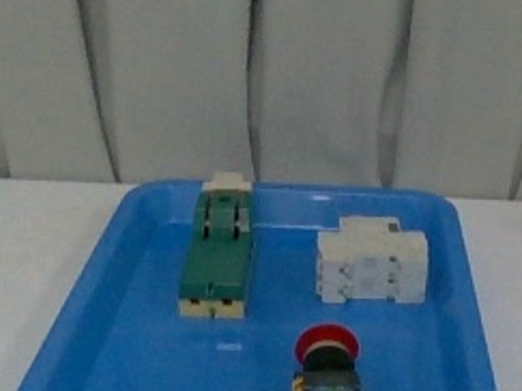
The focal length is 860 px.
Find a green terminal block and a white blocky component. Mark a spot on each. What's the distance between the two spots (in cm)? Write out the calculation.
Green terminal block: at (211, 291), depth: about 57.3 cm
White blocky component: at (370, 258), depth: about 59.2 cm
Difference in the image plane: about 10.9 cm
Depth difference = 59.2 - 57.3 = 1.9 cm
Total distance = sqrt(difference in the image plane^2 + depth difference^2) = sqrt(10.9^2 + 1.9^2) = 11.1 cm
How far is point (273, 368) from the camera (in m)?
0.541
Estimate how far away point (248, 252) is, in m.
0.604
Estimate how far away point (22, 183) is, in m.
0.748
